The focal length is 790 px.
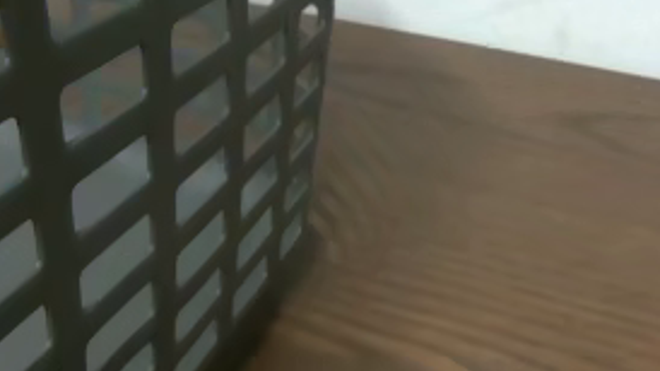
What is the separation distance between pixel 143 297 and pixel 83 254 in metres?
0.054

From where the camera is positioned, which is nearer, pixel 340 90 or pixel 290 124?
pixel 290 124

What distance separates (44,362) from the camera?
0.184 m

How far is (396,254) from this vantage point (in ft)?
1.279

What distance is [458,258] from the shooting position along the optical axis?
38.6 cm

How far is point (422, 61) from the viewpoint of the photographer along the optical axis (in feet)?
1.904

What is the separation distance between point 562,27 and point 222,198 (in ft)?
1.373

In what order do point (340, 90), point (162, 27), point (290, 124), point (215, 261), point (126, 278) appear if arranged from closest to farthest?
point (162, 27) → point (126, 278) → point (215, 261) → point (290, 124) → point (340, 90)

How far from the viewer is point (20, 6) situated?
0.142 metres

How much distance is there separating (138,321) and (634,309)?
0.230 meters

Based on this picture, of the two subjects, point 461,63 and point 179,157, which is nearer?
point 179,157

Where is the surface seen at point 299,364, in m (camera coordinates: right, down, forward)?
(-0.011, 0.073, 0.330)

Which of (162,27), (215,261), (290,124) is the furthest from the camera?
(290,124)

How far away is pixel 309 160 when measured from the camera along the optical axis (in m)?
0.308

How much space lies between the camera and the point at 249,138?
0.255m

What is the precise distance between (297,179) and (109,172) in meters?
0.118

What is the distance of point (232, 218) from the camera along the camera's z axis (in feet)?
0.830

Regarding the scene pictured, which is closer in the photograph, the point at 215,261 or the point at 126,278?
the point at 126,278

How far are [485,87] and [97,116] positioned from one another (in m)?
0.407

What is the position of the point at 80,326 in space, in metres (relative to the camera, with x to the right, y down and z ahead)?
(-0.054, 0.032, 0.191)

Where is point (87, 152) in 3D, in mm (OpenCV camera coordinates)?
(-48, -7, 171)

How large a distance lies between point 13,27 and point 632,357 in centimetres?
28.0

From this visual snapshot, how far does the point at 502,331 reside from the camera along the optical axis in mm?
344
